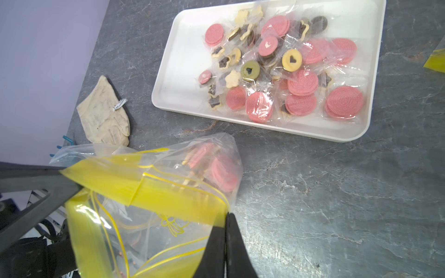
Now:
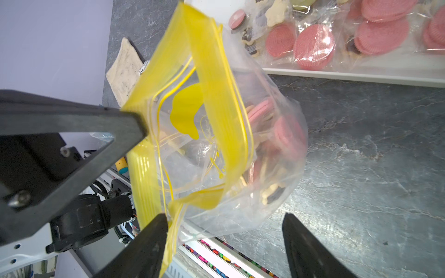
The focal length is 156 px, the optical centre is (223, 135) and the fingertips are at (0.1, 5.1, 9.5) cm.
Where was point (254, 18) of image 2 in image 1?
[217, 79]
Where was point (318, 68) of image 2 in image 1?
[262, 121]
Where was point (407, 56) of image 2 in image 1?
[317, 118]
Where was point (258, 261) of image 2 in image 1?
out of view
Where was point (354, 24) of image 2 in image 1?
[283, 95]
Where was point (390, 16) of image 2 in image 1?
[303, 93]
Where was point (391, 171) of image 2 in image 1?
[317, 202]
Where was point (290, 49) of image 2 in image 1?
[243, 105]
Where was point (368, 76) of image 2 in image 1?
[294, 131]
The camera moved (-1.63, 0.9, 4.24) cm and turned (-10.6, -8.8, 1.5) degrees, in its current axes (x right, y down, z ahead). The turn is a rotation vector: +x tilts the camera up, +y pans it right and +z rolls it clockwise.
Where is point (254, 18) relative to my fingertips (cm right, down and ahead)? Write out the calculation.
Match in image 1: (217, 79)
Lens distortion: small, but non-square pixels can throw off triangulation
Depth by eye ≈ 23.9 cm
Right of the camera ≈ 4.8 cm
Down from the camera ≈ -16.7 cm
Offset = (right, down, depth) - fingertips = (4.8, -16.7, 23.9) - (0.1, 5.1, 9.5) = (4.7, -21.8, 14.4) cm
Would the fingertips close on that exact spot? no
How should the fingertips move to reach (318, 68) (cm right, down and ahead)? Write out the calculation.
Match in image 1: (262, 121)
Lens distortion: small
With the camera's turn undone = (262, 121) rotated by (10.6, 8.8, -1.5) degrees = (290, 88)
Shift in x = 290 - 318 = -28 px
Pixels from centre = 290 - 223 = 67 px
Depth = (focal length * move right - pixels from centre * move ahead) / shift = (156 * (-1.63) - 67 * 4.24) / (-28) = (-254.28 - 284.08) / (-28) = -538.36 / (-28) = 19.2 cm
Right of the camera ≈ 11.7 cm
Down from the camera ≈ -7.6 cm
Offset = (right, down, depth) - fingertips = (11.7, -7.6, 19.2) - (0.1, 5.1, 9.5) = (11.6, -12.7, 9.7) cm
Would the fingertips close on that exact spot? no
